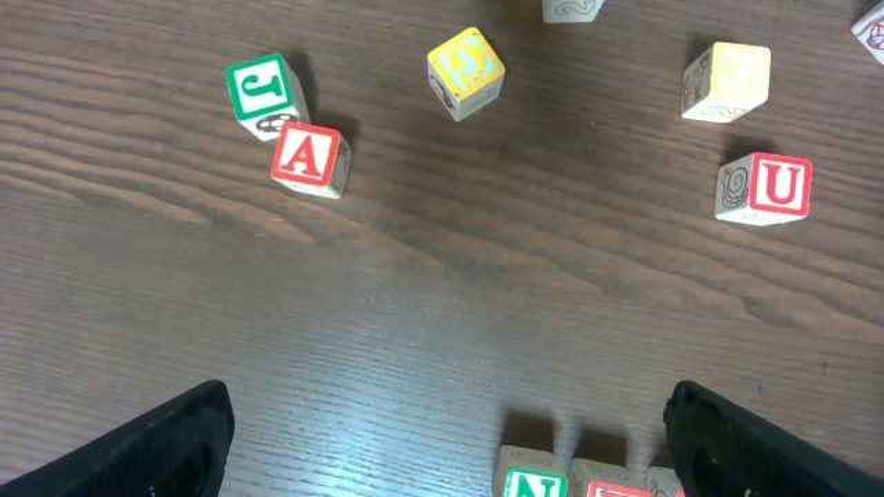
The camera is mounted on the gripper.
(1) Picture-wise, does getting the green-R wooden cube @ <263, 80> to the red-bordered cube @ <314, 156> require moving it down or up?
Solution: down
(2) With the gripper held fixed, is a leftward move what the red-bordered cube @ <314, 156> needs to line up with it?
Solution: no
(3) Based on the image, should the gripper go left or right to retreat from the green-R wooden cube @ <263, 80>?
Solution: right
